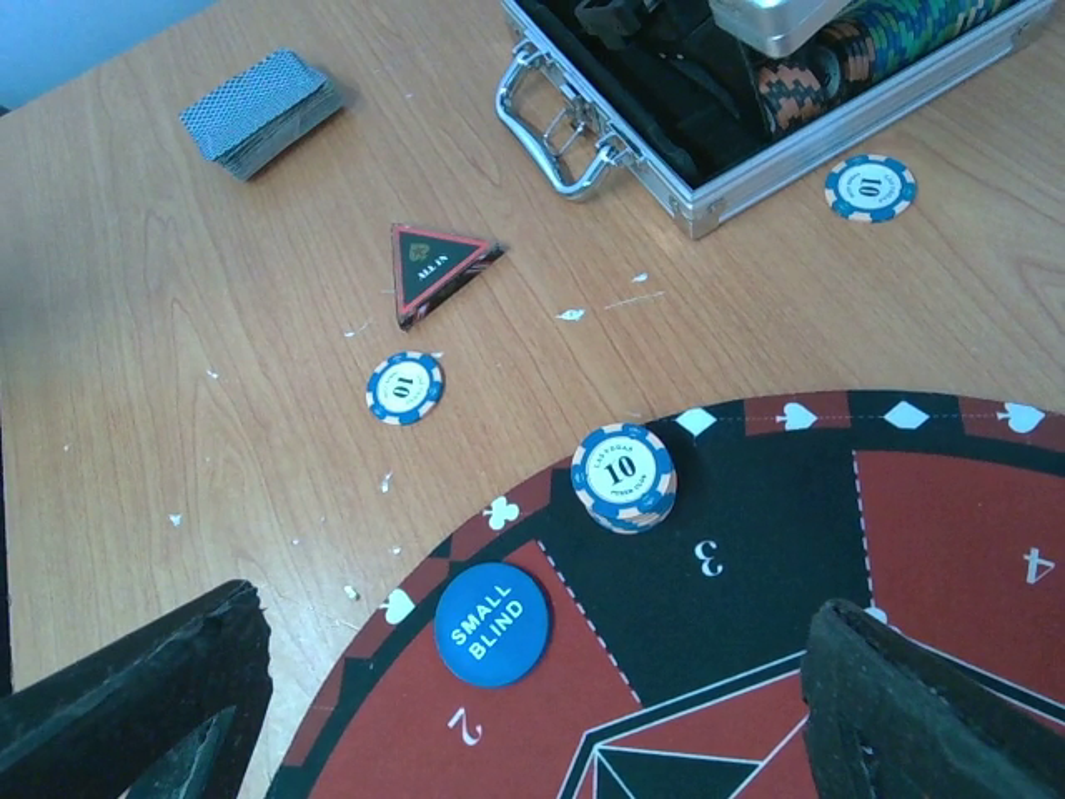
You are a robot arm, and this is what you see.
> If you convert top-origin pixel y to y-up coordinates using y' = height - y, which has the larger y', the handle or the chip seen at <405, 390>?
the handle
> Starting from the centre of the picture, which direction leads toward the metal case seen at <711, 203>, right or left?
right
